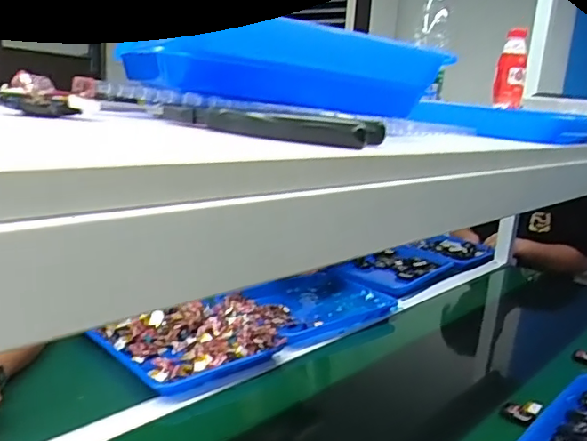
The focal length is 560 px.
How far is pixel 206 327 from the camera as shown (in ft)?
3.21

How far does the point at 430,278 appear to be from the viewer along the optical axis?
55.87 inches

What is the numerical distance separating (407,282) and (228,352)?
0.65 m

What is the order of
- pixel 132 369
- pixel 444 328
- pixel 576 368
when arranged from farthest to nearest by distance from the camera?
1. pixel 444 328
2. pixel 576 368
3. pixel 132 369

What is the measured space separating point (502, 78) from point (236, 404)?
2.899 ft

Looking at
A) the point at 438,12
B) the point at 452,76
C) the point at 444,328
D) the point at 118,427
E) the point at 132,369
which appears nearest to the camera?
the point at 118,427

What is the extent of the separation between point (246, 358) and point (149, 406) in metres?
0.17

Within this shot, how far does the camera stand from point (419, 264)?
1.46 meters

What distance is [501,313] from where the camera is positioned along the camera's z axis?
1736 mm

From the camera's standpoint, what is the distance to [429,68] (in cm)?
45.3

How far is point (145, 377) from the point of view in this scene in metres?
0.82

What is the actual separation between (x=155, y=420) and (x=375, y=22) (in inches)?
84.67

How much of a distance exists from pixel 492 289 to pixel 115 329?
1.17 meters

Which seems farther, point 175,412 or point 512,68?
point 512,68

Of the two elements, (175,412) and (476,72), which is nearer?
(175,412)

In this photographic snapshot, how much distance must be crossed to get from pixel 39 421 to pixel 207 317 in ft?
1.11

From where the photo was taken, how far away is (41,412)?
29.79 inches

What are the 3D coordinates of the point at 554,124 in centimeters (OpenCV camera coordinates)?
(26.1, -9.6, 55.6)

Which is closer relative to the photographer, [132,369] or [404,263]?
[132,369]

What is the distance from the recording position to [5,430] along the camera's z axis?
72.3 centimetres

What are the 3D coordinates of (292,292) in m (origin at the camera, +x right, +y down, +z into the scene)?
(-0.003, 0.166, 1.271)

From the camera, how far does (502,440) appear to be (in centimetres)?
74.6

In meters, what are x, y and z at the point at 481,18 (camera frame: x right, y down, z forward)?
(0.437, -0.470, 1.291)
